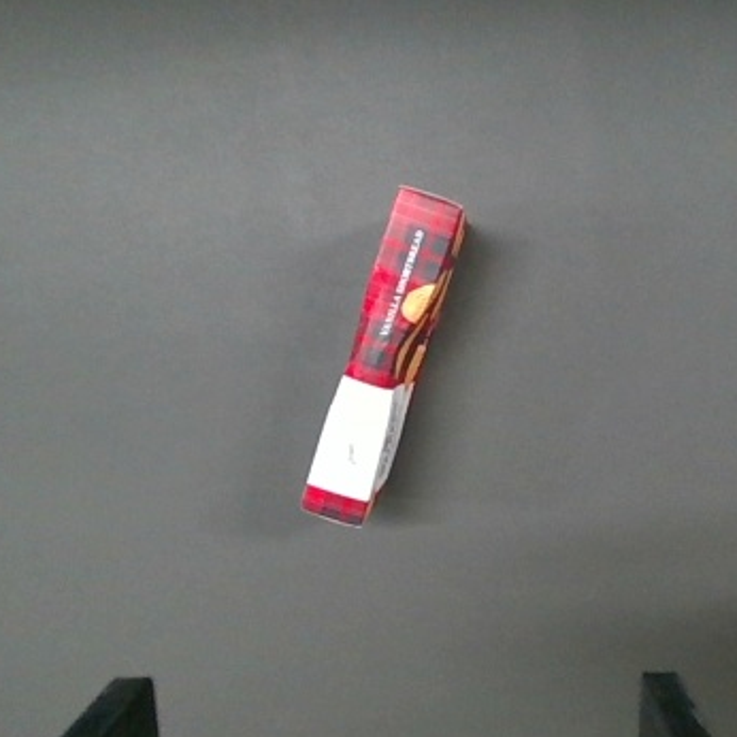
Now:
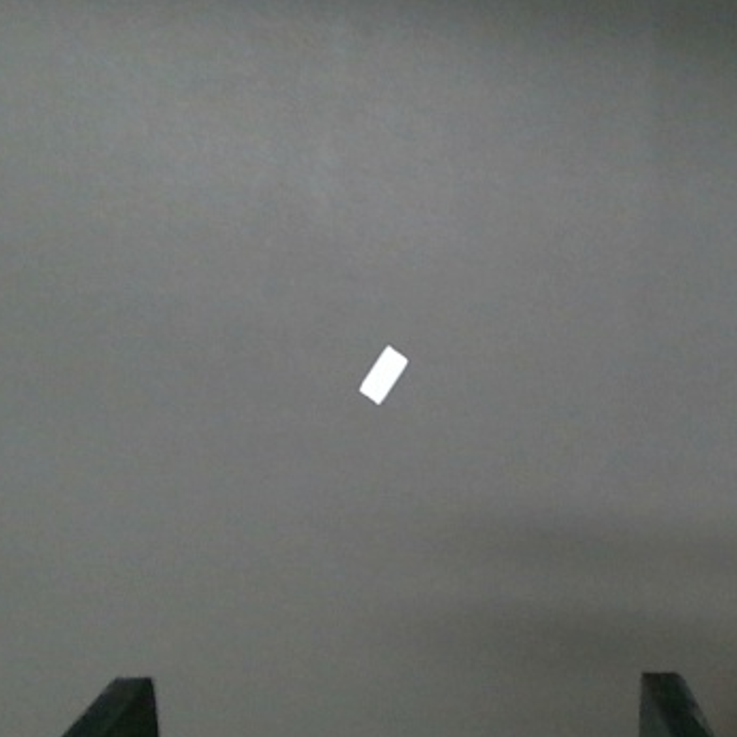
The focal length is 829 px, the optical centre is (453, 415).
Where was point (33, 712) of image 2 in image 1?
out of view
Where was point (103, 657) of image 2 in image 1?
[175, 678]
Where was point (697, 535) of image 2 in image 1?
[706, 460]
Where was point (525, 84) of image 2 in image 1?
[462, 72]
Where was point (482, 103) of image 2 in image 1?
[427, 97]
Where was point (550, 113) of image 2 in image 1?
[491, 94]
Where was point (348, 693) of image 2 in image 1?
[408, 670]
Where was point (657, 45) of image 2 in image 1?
[577, 12]
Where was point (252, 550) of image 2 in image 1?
[294, 552]
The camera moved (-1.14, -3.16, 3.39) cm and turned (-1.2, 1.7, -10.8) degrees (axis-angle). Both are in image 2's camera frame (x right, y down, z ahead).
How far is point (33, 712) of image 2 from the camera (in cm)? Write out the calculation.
Same point in image 1: out of view, so can't triangulate
Depth ≈ 61.2 cm
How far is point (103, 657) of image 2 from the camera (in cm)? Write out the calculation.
Same point in image 1: (175, 678)
Lens distortion: small
Corrected for the turn = (175, 678) rotated by (1.2, -1.7, 10.8) degrees = (106, 603)
Parallax in y = 603 − 657 = -54 px
Pixels from centre = 603 − 415 = 188 px
Depth = (focal length × move down − pixels from centre × move ahead) ÷ parallax = (829 × (-3.16) − 188 × 3.39) ÷ (-54) = (-2619.64 − 637.32) ÷ (-54) = -3256.96 ÷ (-54) = 60.3 cm
